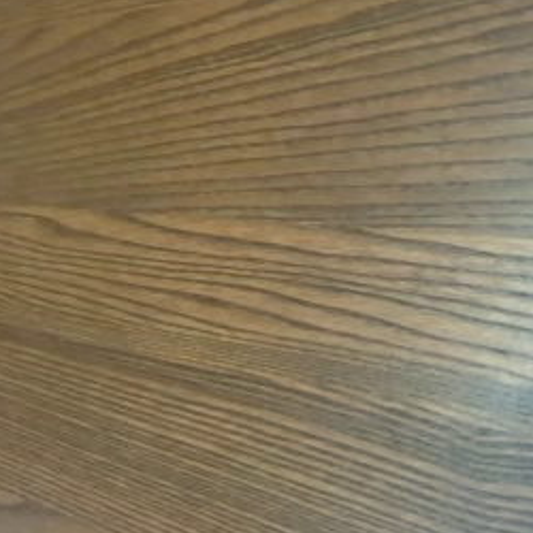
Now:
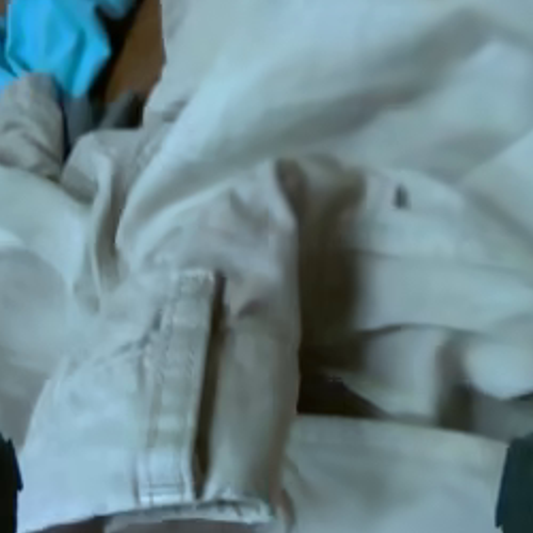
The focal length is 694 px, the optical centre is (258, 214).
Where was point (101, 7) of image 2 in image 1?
out of view
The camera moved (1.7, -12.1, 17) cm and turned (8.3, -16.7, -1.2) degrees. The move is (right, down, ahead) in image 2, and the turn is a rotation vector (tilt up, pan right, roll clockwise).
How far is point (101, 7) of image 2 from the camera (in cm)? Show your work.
In image 1: out of view, so can't triangulate
Depth by eye ≈ 50.4 cm
